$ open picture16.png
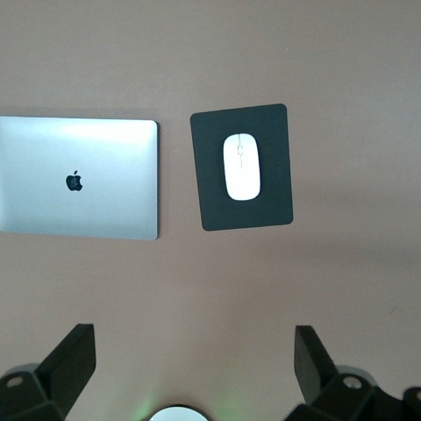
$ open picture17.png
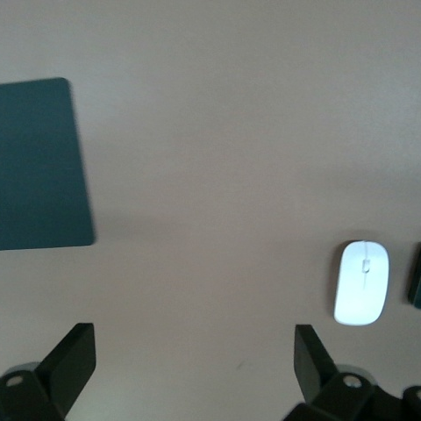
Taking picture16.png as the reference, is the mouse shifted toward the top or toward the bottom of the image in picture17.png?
Toward the bottom.
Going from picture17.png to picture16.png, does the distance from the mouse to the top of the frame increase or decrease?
Decrease.
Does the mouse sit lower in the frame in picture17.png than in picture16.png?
Yes.
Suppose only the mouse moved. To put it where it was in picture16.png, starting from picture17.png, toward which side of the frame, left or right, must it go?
Left.
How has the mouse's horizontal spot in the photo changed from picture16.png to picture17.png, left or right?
Right.
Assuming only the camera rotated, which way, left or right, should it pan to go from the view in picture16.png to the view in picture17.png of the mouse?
Left.
